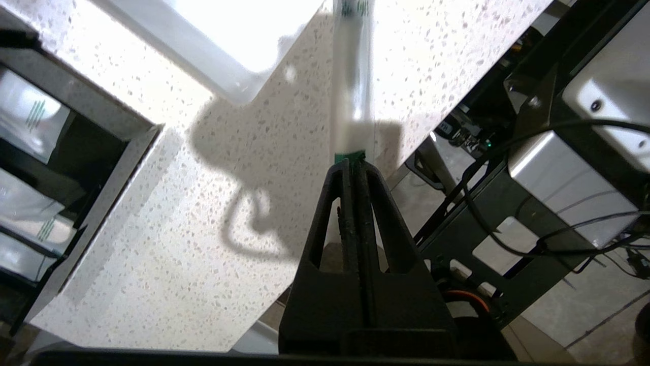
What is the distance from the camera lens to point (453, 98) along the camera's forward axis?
26.2 centimetres

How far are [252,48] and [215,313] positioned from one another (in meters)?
0.256

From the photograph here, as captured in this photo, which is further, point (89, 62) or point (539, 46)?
point (539, 46)

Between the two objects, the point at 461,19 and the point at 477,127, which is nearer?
the point at 461,19

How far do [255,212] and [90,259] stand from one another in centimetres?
16.8

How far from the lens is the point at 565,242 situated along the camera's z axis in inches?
13.04

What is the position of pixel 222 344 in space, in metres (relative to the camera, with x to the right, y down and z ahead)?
(-0.114, 0.169, 0.353)

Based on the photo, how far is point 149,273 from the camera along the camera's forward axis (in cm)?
31.8

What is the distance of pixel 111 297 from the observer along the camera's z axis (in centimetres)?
32.6

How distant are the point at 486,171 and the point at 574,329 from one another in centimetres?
122.7

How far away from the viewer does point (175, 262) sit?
314 millimetres

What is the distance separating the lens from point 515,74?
0.320m

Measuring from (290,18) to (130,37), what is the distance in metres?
0.123

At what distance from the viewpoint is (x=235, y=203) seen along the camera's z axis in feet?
0.971

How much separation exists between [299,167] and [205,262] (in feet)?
0.434

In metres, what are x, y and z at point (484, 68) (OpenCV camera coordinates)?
(0.119, -0.091, 0.255)

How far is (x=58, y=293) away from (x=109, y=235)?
0.301 feet

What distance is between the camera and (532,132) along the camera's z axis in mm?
296

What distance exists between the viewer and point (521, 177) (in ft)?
0.986

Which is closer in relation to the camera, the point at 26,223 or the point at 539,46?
the point at 26,223

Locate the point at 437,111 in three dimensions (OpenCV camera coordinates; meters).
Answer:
(0.087, -0.061, 0.265)
